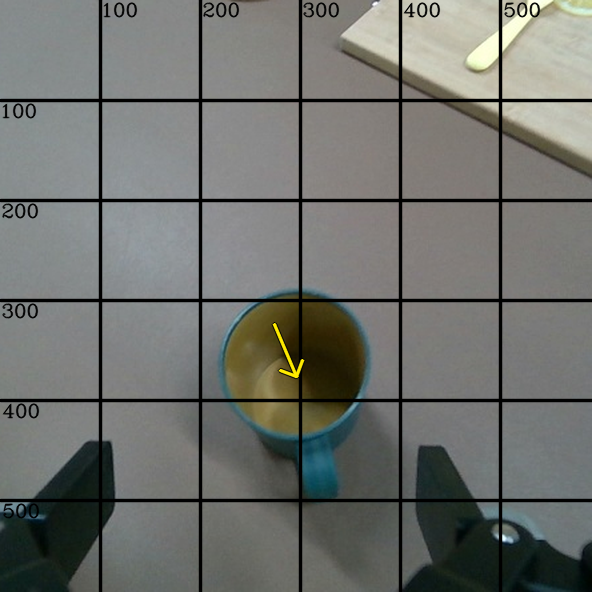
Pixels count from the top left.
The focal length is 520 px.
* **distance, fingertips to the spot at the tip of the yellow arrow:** 20.4 cm.
